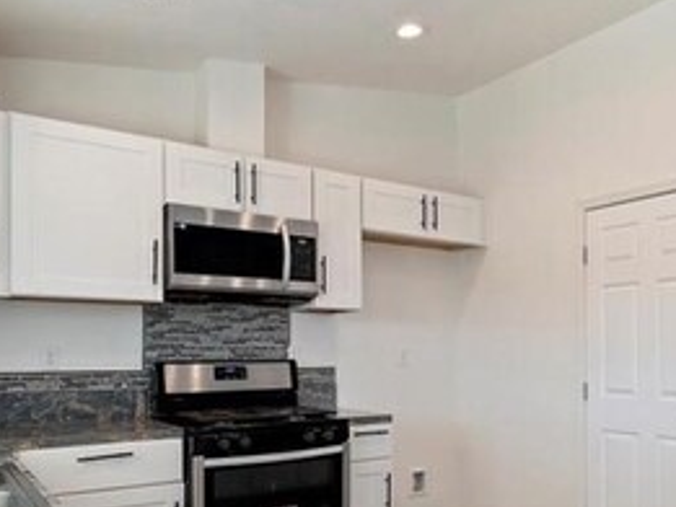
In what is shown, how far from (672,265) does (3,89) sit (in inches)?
131

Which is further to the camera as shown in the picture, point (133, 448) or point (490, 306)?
point (490, 306)

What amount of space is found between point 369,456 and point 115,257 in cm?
154

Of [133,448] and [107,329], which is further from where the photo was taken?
[107,329]

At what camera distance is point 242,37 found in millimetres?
3754

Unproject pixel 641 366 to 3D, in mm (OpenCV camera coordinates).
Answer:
(1518, 562, 3352)

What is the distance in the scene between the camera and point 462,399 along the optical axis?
4.53 metres

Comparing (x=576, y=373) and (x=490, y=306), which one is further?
(x=490, y=306)

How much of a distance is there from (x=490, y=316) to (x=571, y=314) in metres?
0.66

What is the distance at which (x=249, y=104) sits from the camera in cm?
399

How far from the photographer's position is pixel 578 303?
3.77 meters

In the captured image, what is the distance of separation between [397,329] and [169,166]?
5.53ft

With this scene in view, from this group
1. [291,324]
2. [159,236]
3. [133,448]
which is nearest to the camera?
[133,448]

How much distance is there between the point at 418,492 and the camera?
170 inches

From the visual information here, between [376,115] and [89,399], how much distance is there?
2.34 metres

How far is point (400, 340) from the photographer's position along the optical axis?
4.45 metres

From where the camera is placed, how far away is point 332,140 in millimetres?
4445

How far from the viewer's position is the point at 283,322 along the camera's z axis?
4.12m

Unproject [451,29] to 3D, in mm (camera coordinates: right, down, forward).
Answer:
(603, -1118, 3726)

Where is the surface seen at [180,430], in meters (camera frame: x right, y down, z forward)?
(-0.65, 0.77, 3.12)

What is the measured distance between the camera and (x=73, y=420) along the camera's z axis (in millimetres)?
3559

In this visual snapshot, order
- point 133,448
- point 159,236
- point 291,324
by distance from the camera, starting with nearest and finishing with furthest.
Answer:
1. point 133,448
2. point 159,236
3. point 291,324

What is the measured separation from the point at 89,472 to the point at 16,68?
6.81 feet
